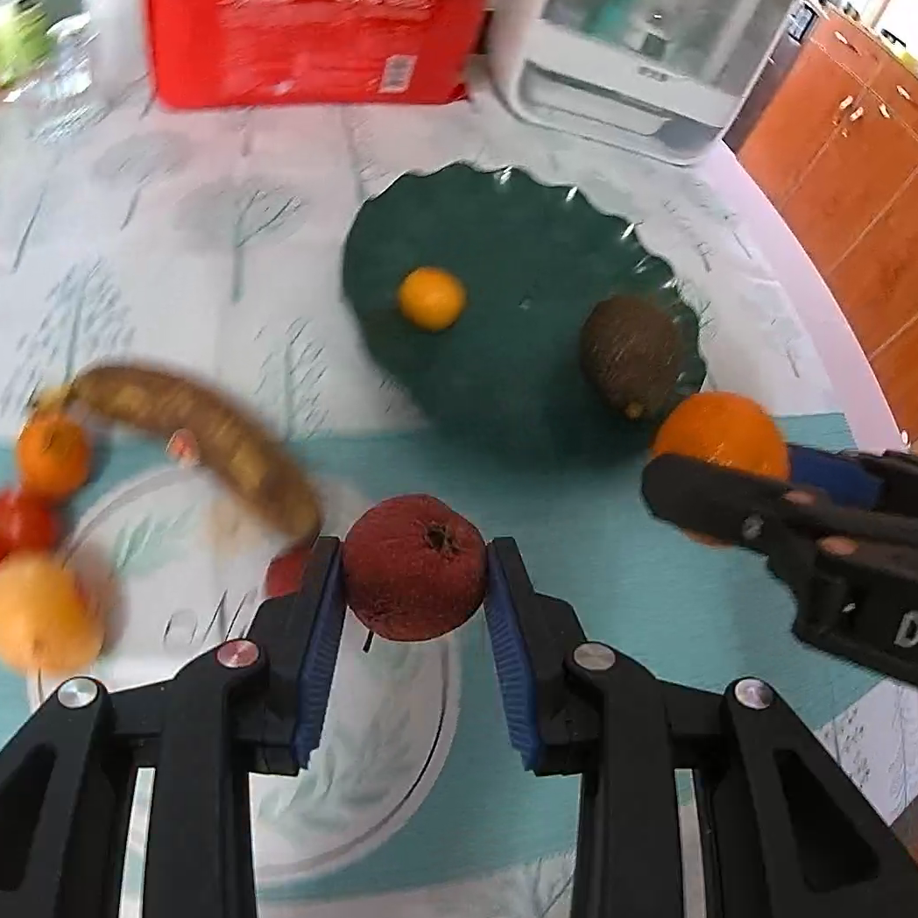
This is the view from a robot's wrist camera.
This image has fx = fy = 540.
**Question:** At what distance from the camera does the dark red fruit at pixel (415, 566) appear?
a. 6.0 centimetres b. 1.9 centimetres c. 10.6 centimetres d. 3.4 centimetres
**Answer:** c

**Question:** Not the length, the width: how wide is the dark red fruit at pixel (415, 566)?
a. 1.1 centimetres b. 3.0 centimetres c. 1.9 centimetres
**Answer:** b

